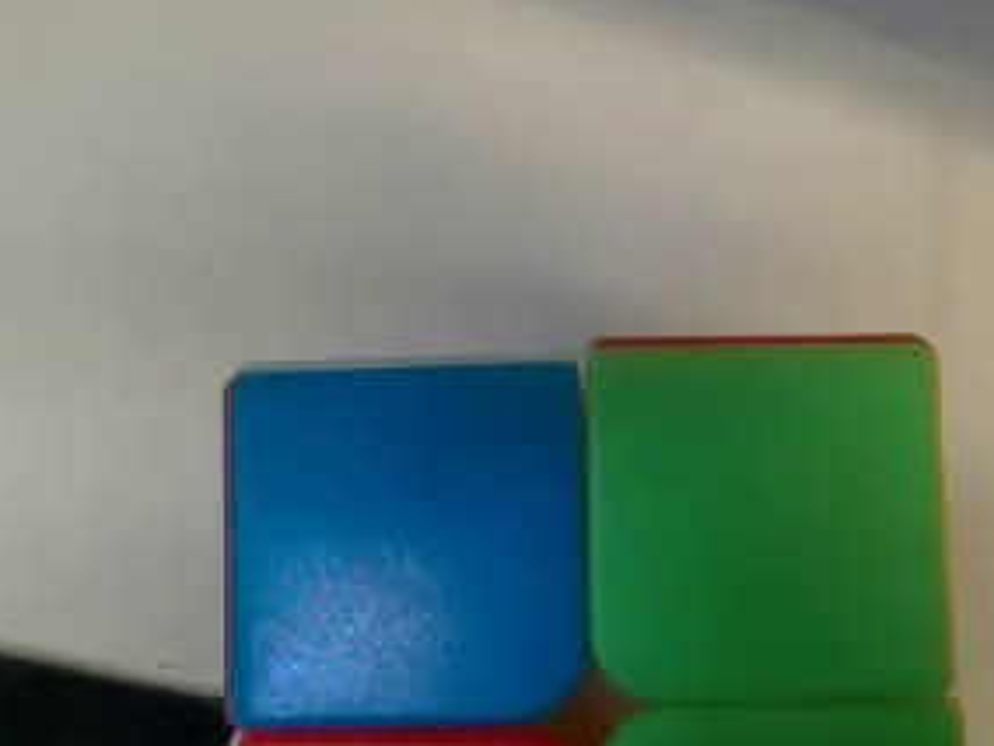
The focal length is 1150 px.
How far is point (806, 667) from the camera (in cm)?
7.7
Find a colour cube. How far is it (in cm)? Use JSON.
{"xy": [663, 509], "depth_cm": 7.9}
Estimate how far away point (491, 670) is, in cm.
7.8
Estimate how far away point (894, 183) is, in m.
0.239
